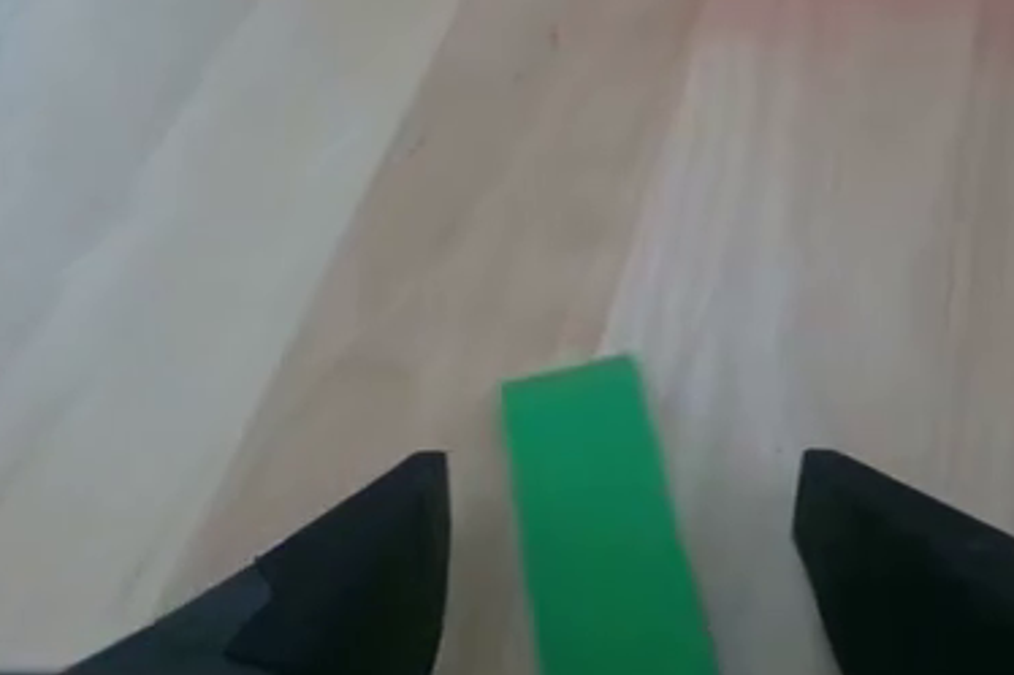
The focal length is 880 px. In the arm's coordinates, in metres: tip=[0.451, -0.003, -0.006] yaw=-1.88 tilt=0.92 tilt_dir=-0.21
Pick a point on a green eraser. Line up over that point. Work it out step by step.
Green eraser: at (608, 557)
Going straight down, the gripper lands at: (633, 494)
Error right in the image ≈ -0.003 m
Error up in the image ≈ -0.009 m
Image right, in the arm's axes = (cos(yaw), sin(yaw)) = (cos(-1.88), sin(-1.88)) = (-0.304, -0.953)
Image up, in the arm's axes = (-sin(yaw), cos(yaw)) = (0.953, -0.304)
Move = error right × image right + error up × image up = -0.003 × (-0.304, -0.953) + (-0.009) × (0.953, -0.304) = (-0.008, 0.006) m
Goal = tip + move = (0.451, -0.003) + (-0.008, 0.006) = (0.443, 0.003) m
Length of the move = √((-0.008)² + 0.006²) = 0.010 m
Lined up before the move (within 0.02 m)? 0.010 < 0.02, so yes
